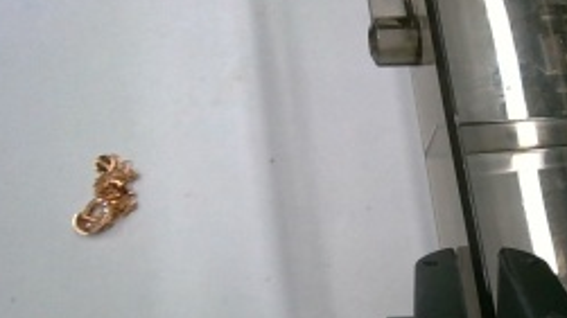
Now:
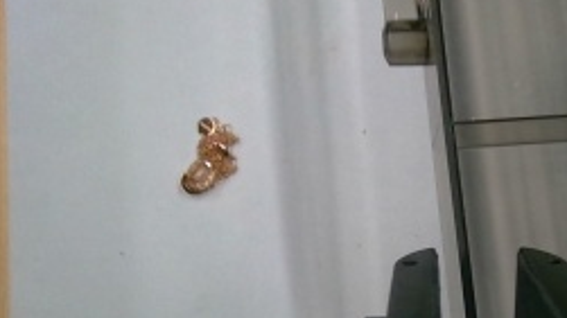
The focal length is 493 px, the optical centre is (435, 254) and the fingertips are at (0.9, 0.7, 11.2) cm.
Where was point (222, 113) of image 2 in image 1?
[121, 149]
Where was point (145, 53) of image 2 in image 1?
[39, 92]
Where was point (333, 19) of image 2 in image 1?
[238, 48]
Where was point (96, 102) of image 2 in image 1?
out of view
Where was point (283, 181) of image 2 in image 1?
[186, 216]
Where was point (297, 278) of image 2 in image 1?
[201, 316]
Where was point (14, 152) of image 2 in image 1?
out of view
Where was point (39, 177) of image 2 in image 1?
out of view
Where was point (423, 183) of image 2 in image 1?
[334, 211]
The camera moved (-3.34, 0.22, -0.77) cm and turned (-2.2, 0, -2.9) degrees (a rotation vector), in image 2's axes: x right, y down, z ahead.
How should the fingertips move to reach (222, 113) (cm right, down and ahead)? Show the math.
Same point in image 1: (121, 149)
Lens distortion: small
With the camera's turn undone = (121, 149) rotated by (2.2, 0, 2.9) degrees = (124, 113)
Disparity in x = 124 - 222 = -98 px
Pixels from centre = 124 - 435 = -311 px
Depth = (focal length * move right - pixels from centre * move ahead) / disparity = (493 * (-3.34) - (-311) * (-0.77)) / (-98) = (-1646.62 - 239.47) / (-98) = -1886.09 / (-98) = 19.2 cm
Right of the camera = (x - centre x) * depth / focal length = (222 - 435) * 19.2 / 493 = -8.3 cm
Down from the camera = (y - centre y) * depth / focal length = (113 - 254) * 19.2 / 493 = -5.5 cm
From the fingertips = (right, down, depth) - fingertips = (-8.3, -5.5, 19.2) - (0.9, 0.7, 11.2) = (-9.2, -6.2, 8.0) cm
Is that point where the fingertips would close? no
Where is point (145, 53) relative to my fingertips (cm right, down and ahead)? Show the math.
Same point in image 1: (39, 92)
Lens distortion: small
With the camera's turn undone = (39, 92) rotated by (2.2, 0, 2.9) degrees = (43, 51)
Disparity in x = 43 - 145 = -102 px
Pixels from centre = 43 - 435 = -392 px
Depth = (focal length * move right - pixels from centre * move ahead) / disparity = (493 * (-3.34) - (-392) * (-0.77)) / (-102) = (-1646.62 - 301.84) / (-102) = -1948.46 / (-102) = 19.1 cm
Right of the camera = (x - centre x) * depth / focal length = (145 - 435) * 19.1 / 493 = -11.2 cm
Down from the camera = (y - centre y) * depth / focal length = (53 - 254) * 19.1 / 493 = -7.8 cm
From the fingertips = (right, down, depth) - fingertips = (-11.2, -7.8, 19.1) - (0.9, 0.7, 11.2) = (-12.1, -8.5, 7.9) cm
Is that point where the fingertips would close? no
